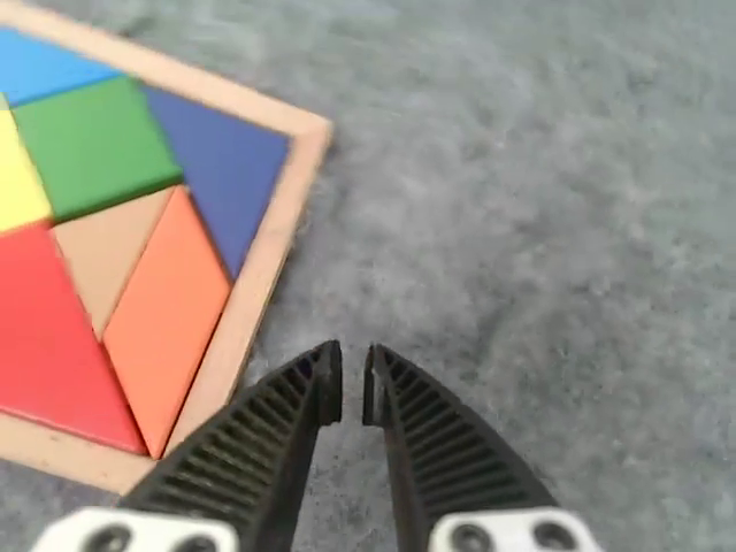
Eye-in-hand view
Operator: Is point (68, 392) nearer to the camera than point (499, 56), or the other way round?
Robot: Point (68, 392).
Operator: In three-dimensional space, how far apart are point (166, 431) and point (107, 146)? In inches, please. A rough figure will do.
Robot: Approx. 3 inches.
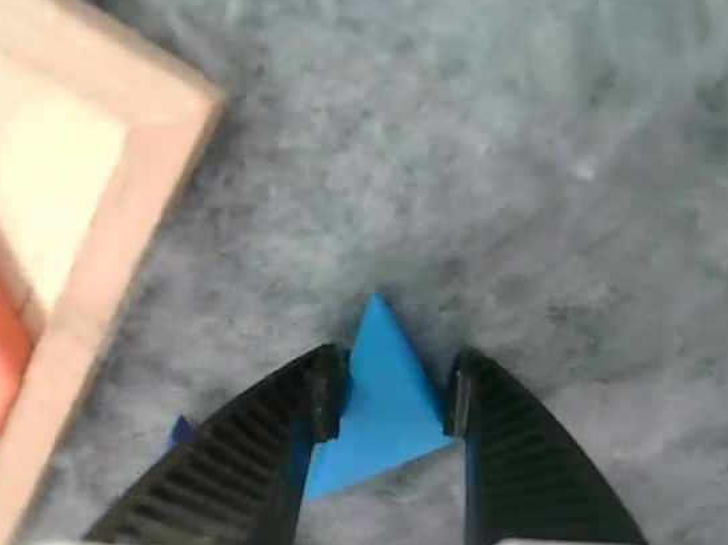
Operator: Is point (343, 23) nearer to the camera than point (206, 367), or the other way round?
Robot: Point (343, 23).
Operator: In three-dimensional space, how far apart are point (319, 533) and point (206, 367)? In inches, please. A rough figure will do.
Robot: Approx. 2 inches.
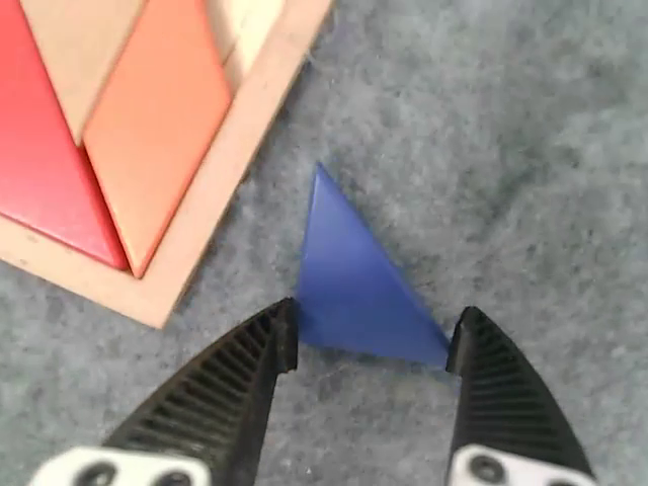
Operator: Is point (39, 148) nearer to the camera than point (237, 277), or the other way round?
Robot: Point (39, 148).
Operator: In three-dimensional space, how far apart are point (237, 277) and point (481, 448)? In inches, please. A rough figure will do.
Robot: Approx. 3 inches.
